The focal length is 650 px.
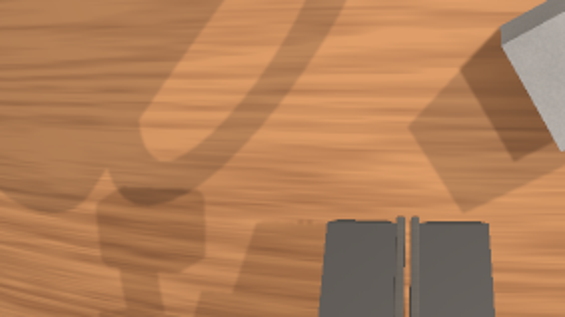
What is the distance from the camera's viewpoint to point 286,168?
214 mm

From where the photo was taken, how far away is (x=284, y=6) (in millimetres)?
190

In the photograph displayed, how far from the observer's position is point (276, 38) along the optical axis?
19.6 centimetres

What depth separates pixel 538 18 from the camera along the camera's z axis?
155 millimetres

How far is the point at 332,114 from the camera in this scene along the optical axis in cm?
20.1

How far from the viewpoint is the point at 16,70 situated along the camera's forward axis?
0.23 meters
